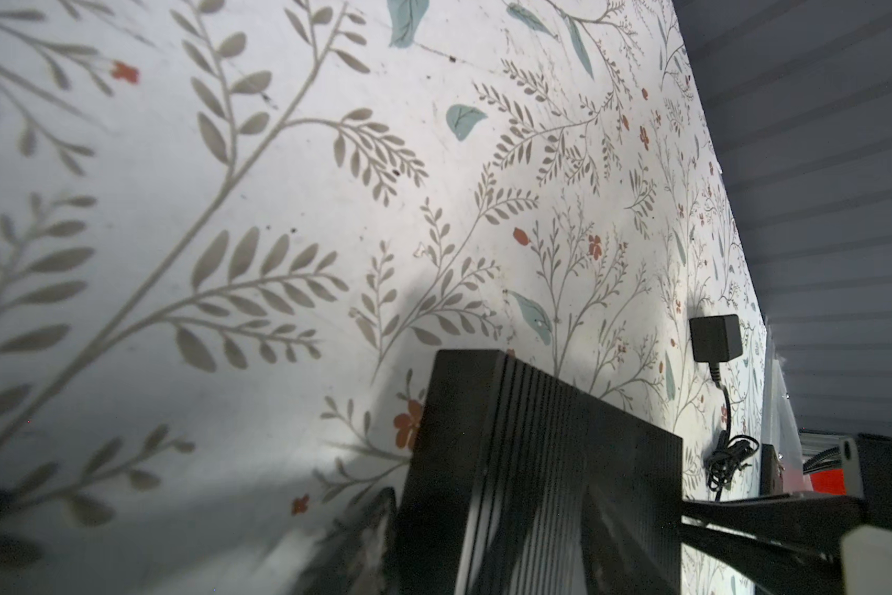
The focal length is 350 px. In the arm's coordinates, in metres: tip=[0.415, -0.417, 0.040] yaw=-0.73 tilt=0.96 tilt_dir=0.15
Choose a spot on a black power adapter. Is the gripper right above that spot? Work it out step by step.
Black power adapter: pixel (717, 344)
Where the gripper would land: (485, 510)
Offset right in the image ≈ 0.255 m
Offset up in the image ≈ 0.061 m
Image right, in the arm's axes = (cos(yaw), sin(yaw)) = (cos(-0.73), sin(-0.73)) = (0.745, -0.667)
Image up, in the arm's axes = (-sin(yaw), cos(yaw)) = (0.667, 0.745)
Move = offset right × image right + offset up × image up = 0.255 × (0.745, -0.667) + 0.061 × (0.667, 0.745) = (0.231, -0.125) m
Goal = tip + move = (0.415, -0.417) + (0.231, -0.125) = (0.646, -0.542) m
Distance to move = √(0.231² + (-0.125)²) = 0.263 m
Lined up (within 0.02 m)? 0.263 ≥ 0.02, so no
